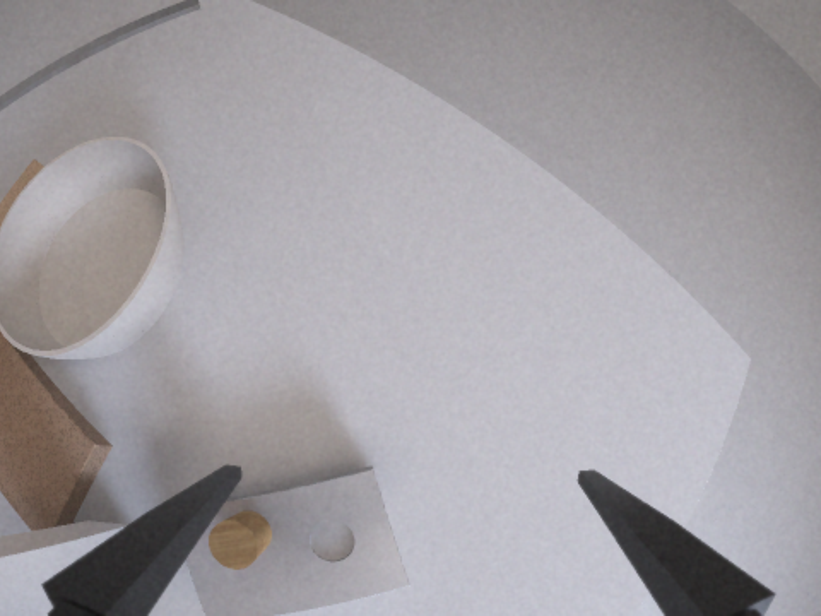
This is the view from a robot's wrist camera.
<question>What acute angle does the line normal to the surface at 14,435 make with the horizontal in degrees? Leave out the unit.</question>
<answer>90</answer>
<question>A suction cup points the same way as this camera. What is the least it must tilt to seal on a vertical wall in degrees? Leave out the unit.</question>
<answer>70</answer>
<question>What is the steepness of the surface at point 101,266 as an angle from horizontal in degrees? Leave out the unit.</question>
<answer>0</answer>
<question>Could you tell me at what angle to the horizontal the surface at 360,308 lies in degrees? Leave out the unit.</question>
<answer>0</answer>
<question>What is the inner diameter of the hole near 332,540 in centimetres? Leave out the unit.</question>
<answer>2</answer>
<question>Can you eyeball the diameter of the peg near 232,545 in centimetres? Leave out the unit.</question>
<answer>2</answer>
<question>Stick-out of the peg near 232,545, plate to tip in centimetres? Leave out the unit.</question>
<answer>3</answer>
